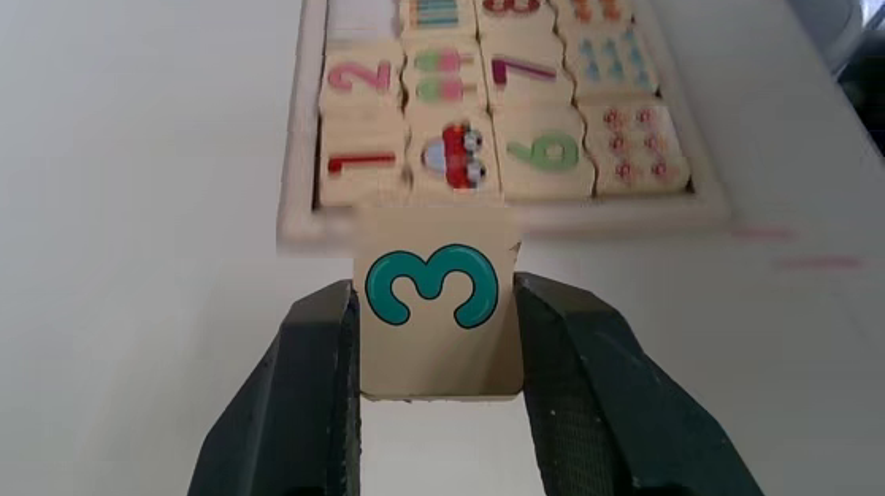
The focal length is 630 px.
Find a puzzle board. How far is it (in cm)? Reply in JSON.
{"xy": [484, 59], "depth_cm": 21.4}
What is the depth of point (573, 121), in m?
0.197
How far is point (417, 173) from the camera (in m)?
0.189
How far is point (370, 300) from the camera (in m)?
0.099
